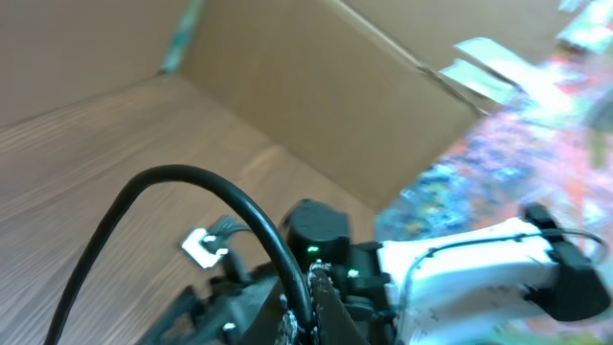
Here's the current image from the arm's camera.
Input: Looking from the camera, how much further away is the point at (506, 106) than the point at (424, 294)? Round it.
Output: That's about 45 cm.
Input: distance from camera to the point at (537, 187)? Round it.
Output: Estimated at 92 cm.
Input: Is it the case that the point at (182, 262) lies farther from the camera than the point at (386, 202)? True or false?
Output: False.
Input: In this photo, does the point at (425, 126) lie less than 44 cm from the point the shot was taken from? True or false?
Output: False.
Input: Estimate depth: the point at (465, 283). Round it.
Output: Somewhere near 37 cm.
